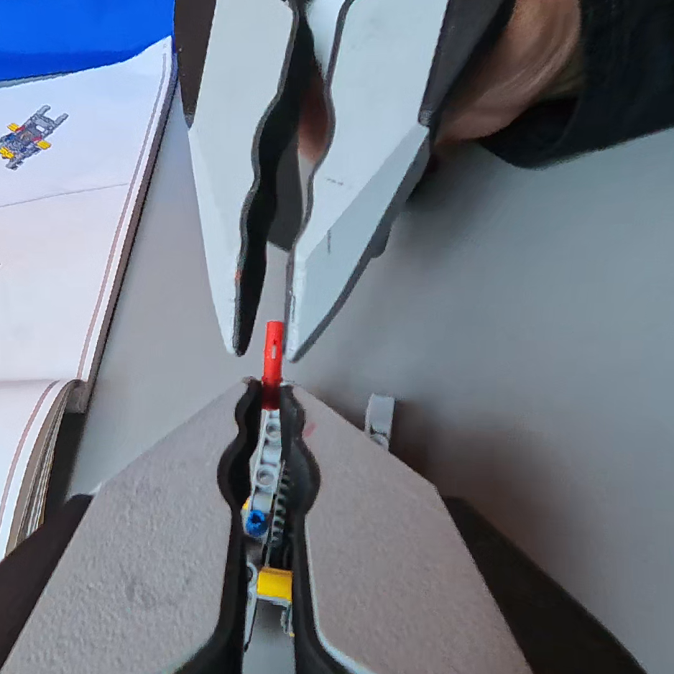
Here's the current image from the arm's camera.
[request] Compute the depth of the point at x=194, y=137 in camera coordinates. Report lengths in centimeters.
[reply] Around 16.9 centimeters
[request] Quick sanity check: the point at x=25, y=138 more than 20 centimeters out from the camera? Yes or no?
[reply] Yes
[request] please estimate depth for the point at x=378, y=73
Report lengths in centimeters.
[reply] Around 16.1 centimeters
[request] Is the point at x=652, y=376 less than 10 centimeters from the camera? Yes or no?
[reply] No
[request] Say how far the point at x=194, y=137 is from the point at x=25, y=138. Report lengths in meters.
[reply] Around 0.252 meters
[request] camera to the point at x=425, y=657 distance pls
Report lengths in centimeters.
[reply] Around 6.5 centimeters
